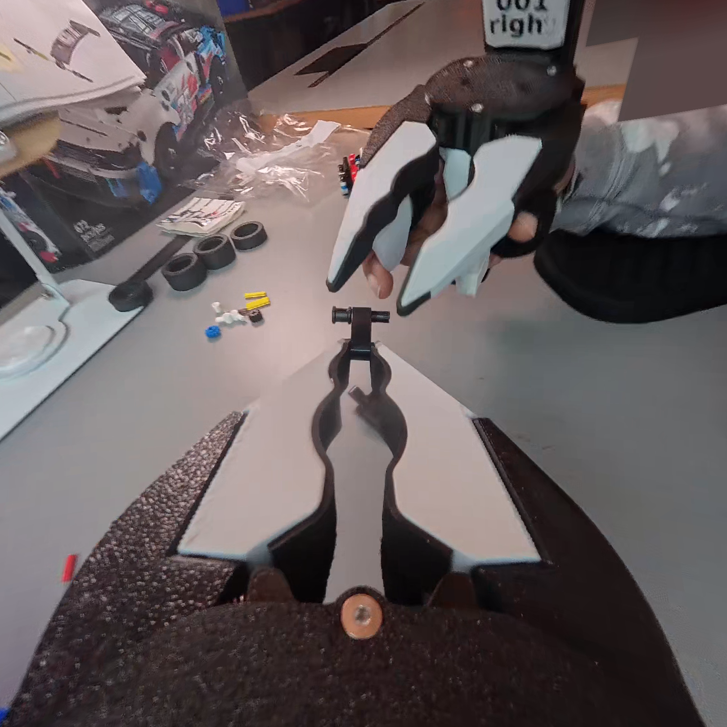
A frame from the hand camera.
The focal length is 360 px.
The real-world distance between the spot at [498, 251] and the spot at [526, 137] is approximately 5 cm.
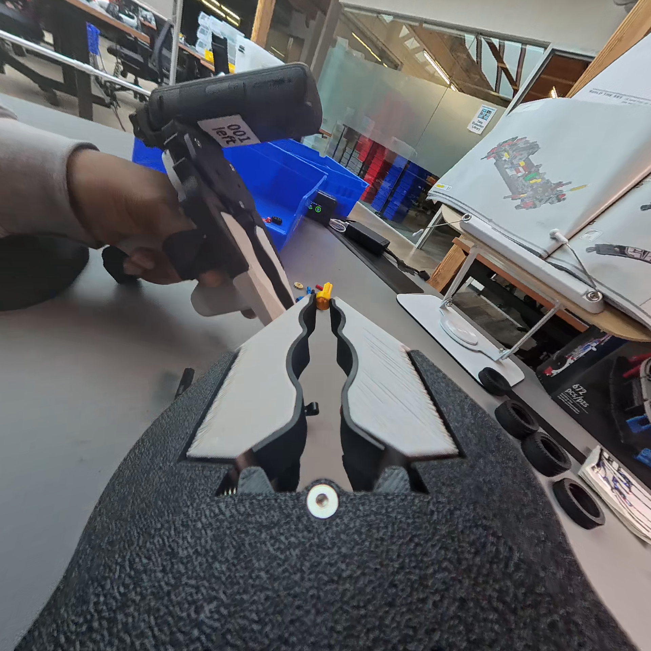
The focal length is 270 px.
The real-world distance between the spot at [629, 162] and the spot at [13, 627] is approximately 60 cm.
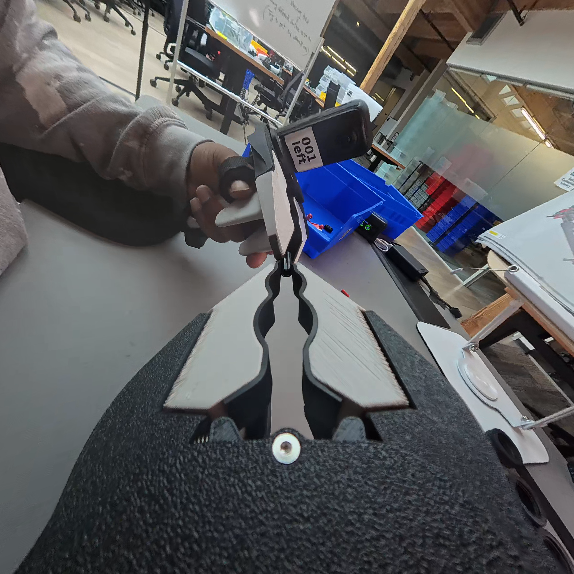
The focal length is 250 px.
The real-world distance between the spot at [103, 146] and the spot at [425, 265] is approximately 374 cm.
